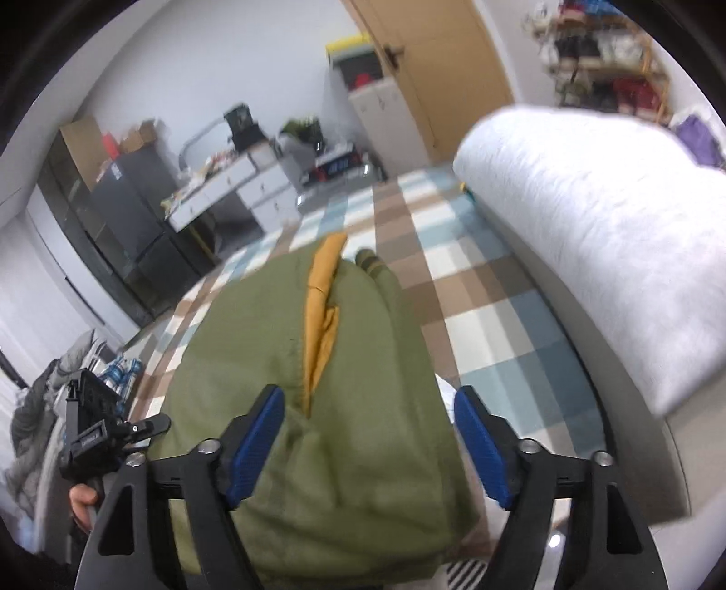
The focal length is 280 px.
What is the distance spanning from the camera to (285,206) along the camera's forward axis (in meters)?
1.540

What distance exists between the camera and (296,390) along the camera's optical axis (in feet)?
0.580

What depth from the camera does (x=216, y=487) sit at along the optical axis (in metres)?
0.056

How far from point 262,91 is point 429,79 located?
111.9 centimetres

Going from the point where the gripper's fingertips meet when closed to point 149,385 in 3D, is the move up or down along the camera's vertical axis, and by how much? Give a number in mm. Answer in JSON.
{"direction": "down", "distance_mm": 94}

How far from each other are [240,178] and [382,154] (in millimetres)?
829

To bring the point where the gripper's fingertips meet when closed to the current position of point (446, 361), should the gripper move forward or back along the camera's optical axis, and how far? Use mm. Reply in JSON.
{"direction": "forward", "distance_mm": 71}

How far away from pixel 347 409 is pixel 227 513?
0.356ft

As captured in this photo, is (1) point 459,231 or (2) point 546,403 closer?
(2) point 546,403

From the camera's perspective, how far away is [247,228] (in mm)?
1848

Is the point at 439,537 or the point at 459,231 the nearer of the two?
the point at 439,537

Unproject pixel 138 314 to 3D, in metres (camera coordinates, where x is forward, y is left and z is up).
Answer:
(1.918, 2.133, 0.015)

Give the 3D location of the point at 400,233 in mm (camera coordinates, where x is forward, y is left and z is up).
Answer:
(374, -40, 113)

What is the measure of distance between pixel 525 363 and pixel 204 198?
185.8 centimetres

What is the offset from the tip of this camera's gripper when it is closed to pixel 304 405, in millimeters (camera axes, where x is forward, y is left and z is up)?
(40, 44, -20)

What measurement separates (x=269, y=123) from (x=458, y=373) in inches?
79.36

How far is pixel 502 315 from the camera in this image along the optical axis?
20.7cm

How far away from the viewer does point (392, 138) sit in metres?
1.268

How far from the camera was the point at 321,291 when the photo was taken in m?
0.220

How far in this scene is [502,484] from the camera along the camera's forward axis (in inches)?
2.37

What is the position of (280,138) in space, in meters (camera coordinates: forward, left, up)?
(1.515, 0.601, 1.164)

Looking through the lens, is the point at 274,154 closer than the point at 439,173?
No

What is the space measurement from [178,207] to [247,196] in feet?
1.753

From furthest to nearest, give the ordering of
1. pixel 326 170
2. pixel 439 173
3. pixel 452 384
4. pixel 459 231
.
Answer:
1. pixel 326 170
2. pixel 439 173
3. pixel 459 231
4. pixel 452 384

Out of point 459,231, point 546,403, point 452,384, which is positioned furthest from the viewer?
point 459,231

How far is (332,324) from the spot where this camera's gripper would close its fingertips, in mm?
89

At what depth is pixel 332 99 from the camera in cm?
143.0
